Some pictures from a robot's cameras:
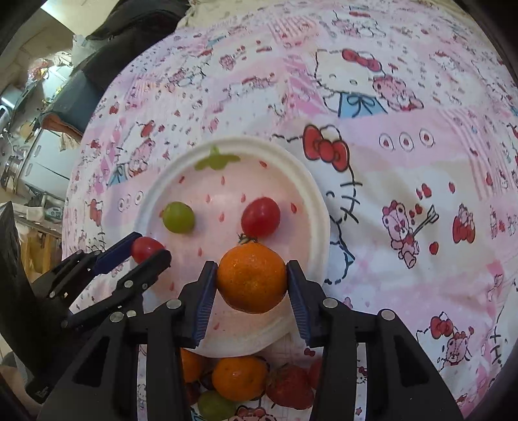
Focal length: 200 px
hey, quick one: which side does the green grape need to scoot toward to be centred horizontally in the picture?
right
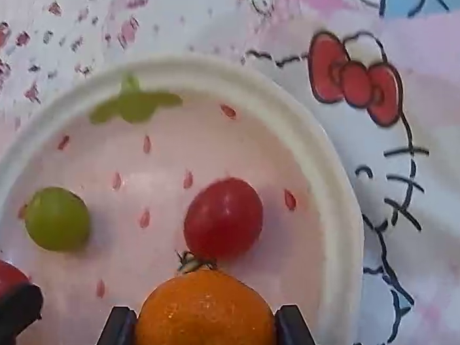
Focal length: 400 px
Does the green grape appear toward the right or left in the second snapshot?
left
